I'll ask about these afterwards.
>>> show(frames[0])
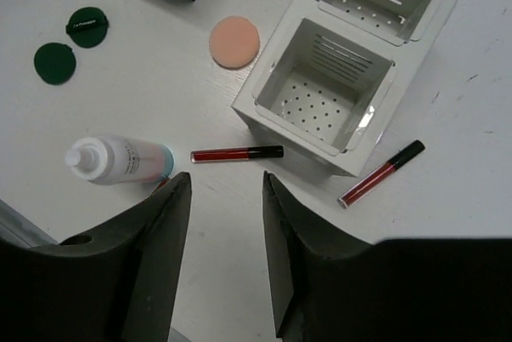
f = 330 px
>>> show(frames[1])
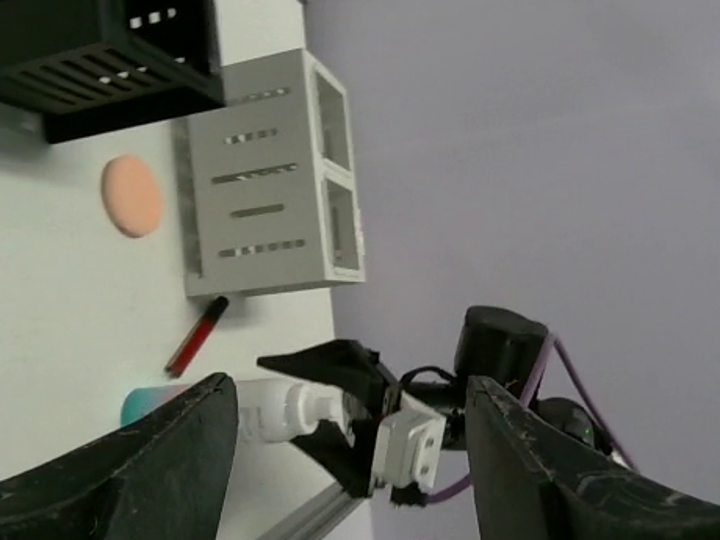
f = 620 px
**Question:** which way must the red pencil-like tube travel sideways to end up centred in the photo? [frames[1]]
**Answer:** Right.

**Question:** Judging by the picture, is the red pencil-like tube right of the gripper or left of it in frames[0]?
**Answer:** Right.

